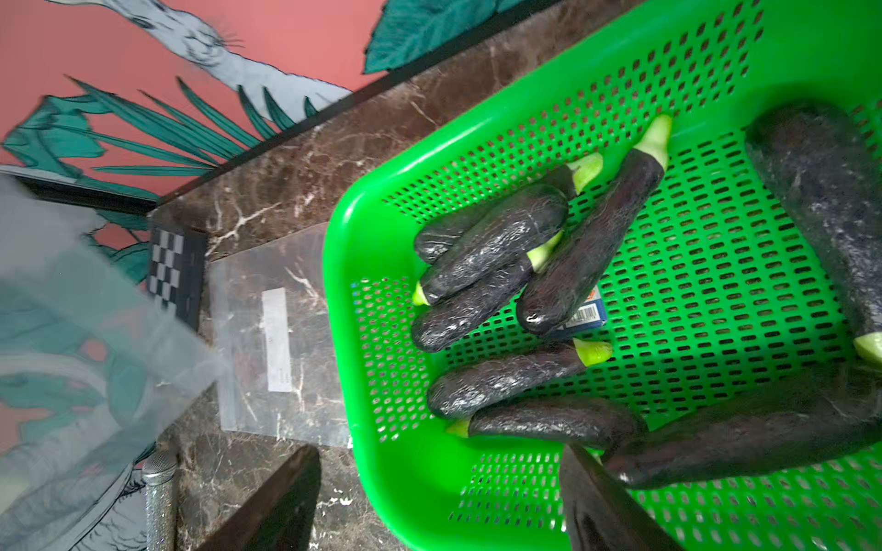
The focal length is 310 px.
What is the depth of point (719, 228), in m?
0.209
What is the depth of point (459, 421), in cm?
28.2
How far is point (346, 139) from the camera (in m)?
0.385
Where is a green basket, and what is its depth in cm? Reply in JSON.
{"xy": [715, 285], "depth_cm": 21.0}
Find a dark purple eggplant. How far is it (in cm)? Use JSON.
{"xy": [479, 385], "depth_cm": 25.5}
